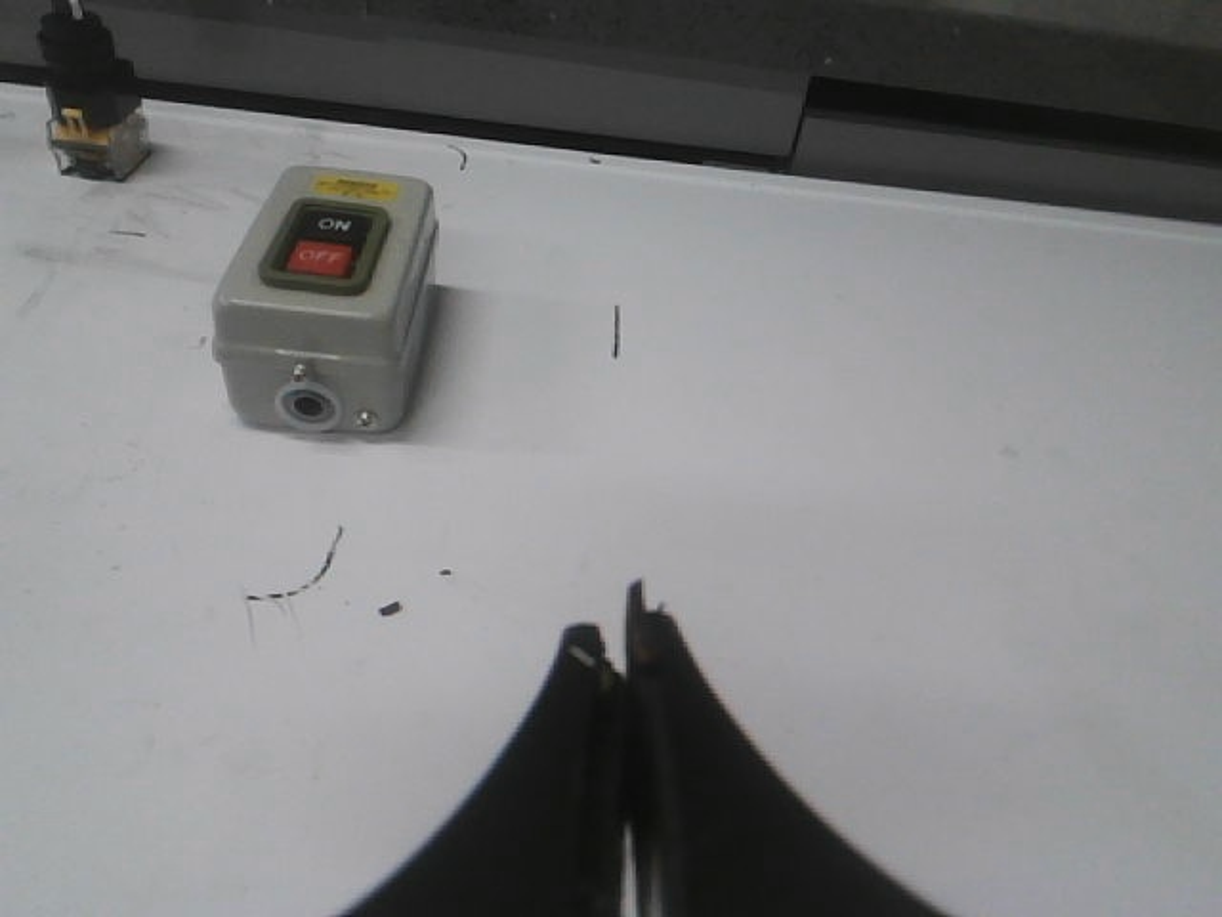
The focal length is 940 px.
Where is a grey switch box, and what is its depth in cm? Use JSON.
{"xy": [325, 295], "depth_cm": 29.6}
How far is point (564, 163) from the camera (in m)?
0.498
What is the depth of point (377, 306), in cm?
29.5
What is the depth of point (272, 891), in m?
0.210
